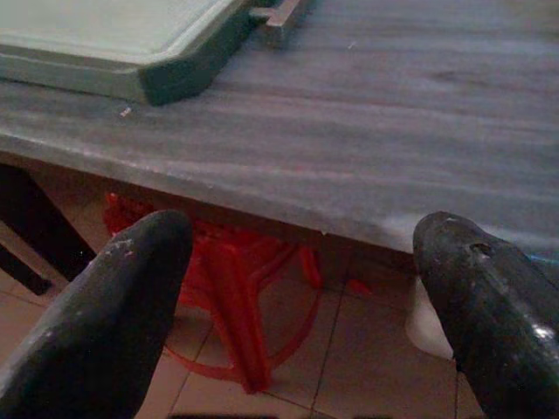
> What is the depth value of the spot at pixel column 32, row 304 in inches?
Depth: 35 inches.
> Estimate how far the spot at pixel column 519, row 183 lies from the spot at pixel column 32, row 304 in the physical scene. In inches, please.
Somewhere around 42 inches.
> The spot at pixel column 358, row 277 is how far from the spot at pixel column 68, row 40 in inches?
Somewhere around 32 inches.
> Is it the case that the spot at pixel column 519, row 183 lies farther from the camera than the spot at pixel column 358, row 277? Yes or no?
No
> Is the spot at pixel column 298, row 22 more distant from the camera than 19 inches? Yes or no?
No
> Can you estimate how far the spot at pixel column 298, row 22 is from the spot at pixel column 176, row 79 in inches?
Roughly 4 inches in a straight line.
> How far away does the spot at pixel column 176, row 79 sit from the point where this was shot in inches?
Its depth is about 7 inches.
